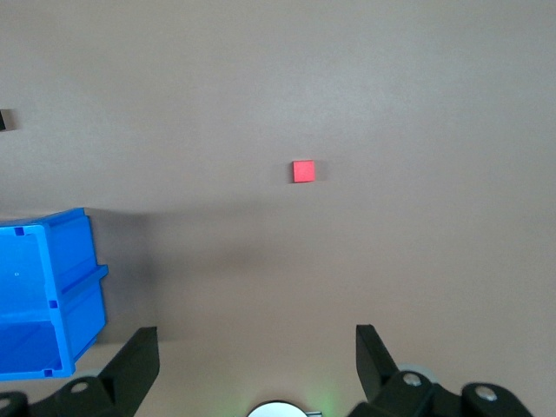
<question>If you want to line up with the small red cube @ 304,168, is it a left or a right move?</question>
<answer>Right</answer>
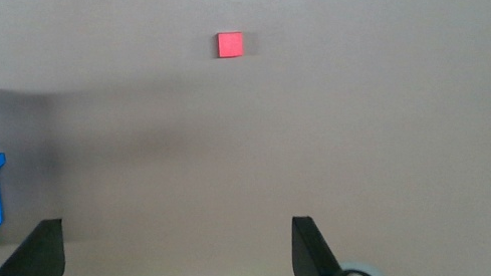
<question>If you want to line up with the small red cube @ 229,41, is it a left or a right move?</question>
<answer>Right</answer>
